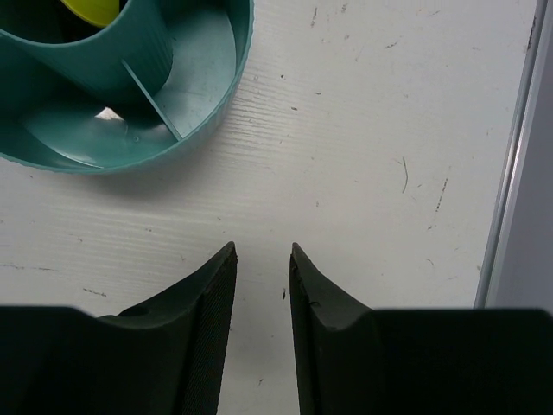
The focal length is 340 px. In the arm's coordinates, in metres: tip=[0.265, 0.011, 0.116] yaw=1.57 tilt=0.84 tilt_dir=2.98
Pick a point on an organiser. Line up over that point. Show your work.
Organiser: at (203, 82)
Where the gripper would land: (243, 225)
Offset right in the picture ~ -0.027 m
Offset up in the picture ~ 0.095 m
Picture right, in the arm's axes = (cos(yaw), sin(yaw)) = (cos(1.57), sin(1.57)) = (0.001, 1.000)
Picture up, in the arm's axes = (-sin(yaw), cos(yaw)) = (-1.000, 0.001)
Move = offset right * picture right + offset up * picture up = -0.027 * (0.001, 1.000) + 0.095 * (-1.000, 0.001) = (-0.095, -0.027) m
Target = tip + move = (0.265, 0.011) + (-0.095, -0.027) = (0.170, -0.016) m
Length of the move = sqrt((-0.095)**2 + (-0.027)**2) = 0.099 m
Lined up before the move (within 0.02 m)? 0.099 >= 0.02, so no
